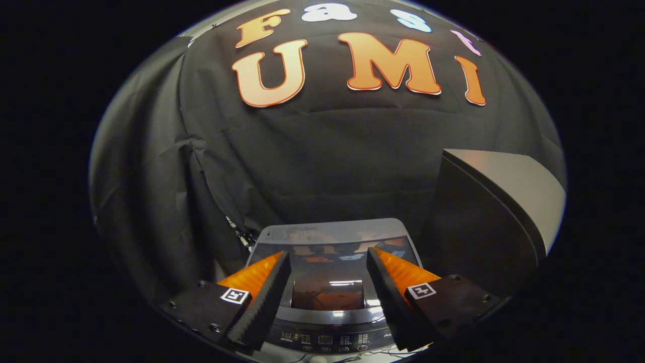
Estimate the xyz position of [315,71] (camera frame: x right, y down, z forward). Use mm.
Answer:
(-43, -462, 447)

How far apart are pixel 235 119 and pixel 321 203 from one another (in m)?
0.577

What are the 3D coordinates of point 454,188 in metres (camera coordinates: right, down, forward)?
(0.228, 0.011, 0.222)

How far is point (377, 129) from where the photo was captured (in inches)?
21.56

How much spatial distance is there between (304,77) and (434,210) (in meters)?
0.625

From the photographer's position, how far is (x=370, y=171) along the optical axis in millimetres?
630

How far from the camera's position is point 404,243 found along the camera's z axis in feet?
1.065

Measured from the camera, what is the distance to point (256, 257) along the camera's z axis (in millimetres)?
315

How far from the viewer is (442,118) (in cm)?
48.1

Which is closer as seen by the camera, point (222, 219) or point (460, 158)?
point (460, 158)

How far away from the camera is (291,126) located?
1.866ft

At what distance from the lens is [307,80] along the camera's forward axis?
0.470 meters

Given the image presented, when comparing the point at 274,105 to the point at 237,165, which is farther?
the point at 237,165

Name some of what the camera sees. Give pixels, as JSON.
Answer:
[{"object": "top-loading washing machine", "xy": [327, 322]}, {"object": "washing machine lid", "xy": [327, 242]}]

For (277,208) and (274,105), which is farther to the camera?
(277,208)

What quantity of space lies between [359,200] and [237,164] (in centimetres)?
58.5

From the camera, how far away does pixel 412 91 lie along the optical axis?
448 millimetres

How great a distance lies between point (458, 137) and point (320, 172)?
64.6 centimetres
